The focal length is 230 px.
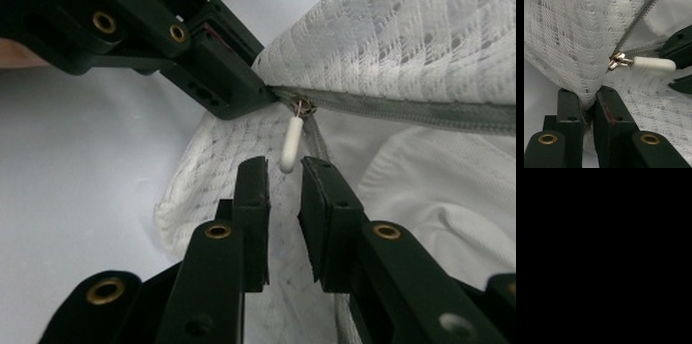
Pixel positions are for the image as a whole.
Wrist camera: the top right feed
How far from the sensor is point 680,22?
171 mm

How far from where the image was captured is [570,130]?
7.1 cm

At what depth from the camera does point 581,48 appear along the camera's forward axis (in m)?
0.09

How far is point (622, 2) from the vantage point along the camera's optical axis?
9.4 centimetres

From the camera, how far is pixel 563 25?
0.313 feet

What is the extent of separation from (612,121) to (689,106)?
0.08 metres

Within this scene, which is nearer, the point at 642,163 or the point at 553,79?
the point at 642,163

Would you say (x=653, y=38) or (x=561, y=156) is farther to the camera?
(x=653, y=38)

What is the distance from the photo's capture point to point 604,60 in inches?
3.48

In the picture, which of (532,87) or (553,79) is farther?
(532,87)

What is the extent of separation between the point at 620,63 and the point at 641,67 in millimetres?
12

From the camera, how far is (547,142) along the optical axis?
63mm

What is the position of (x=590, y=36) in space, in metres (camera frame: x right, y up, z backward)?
(-0.007, 0.019, -0.094)

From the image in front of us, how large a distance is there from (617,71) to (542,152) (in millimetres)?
76

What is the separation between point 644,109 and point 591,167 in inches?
1.70

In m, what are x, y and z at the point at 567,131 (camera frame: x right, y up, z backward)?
(-0.013, -0.015, -0.071)

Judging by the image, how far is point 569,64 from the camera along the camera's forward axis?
0.09m

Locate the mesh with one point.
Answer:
(567, 26)
